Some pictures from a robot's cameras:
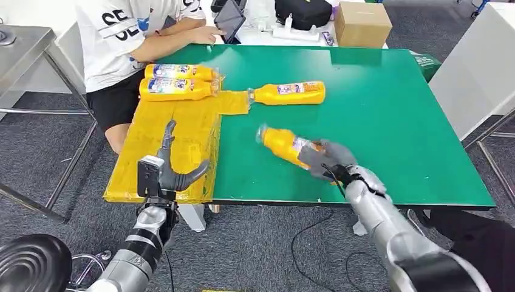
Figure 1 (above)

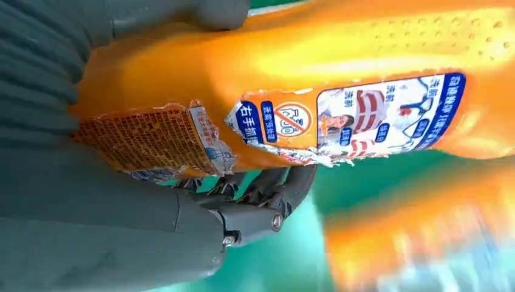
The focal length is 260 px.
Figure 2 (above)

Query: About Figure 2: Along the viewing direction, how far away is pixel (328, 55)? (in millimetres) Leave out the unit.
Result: 100
